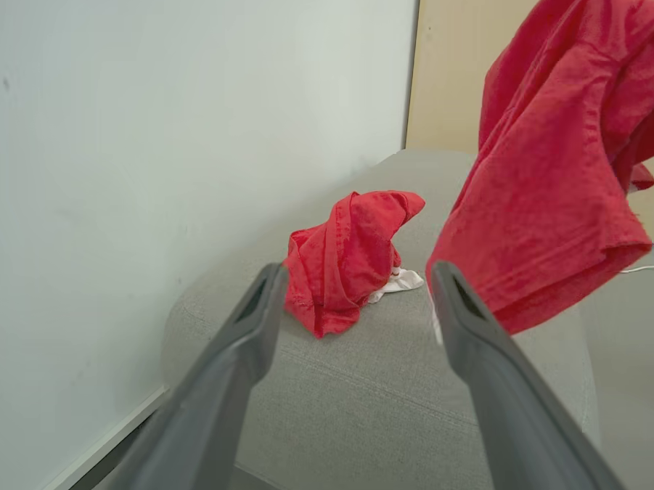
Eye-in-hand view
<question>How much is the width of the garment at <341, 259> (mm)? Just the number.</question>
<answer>109</answer>
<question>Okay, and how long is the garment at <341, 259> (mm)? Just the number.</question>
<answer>186</answer>
